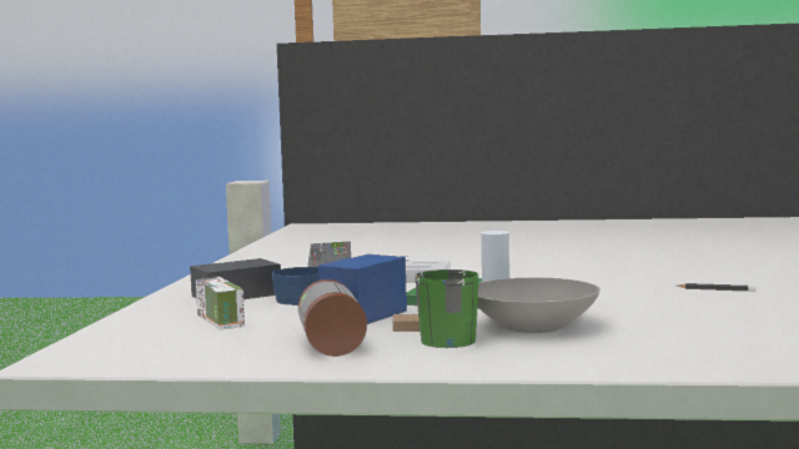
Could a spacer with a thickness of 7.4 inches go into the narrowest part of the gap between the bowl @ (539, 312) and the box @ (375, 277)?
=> no
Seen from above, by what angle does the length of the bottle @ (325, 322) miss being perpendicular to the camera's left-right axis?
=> 10 degrees
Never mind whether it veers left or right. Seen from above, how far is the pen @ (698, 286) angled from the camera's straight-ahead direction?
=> 69 degrees
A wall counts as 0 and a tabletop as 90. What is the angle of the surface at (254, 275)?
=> 1 degree
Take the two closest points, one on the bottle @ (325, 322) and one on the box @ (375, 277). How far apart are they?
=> 0.3 inches
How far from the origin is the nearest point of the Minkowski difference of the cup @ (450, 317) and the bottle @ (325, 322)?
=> 2.0 inches
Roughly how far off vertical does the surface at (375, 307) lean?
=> 0 degrees
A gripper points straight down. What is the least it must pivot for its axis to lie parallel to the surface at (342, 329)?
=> 0 degrees
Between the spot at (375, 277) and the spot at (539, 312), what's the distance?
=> 7.3 inches
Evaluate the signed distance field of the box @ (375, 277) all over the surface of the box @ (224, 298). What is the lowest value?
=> 3.0 inches
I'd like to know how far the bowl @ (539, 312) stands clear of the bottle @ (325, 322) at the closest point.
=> 4.3 inches
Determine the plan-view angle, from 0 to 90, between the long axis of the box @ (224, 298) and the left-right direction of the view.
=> 63 degrees
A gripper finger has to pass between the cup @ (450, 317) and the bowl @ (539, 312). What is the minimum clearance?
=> 0.3 inches
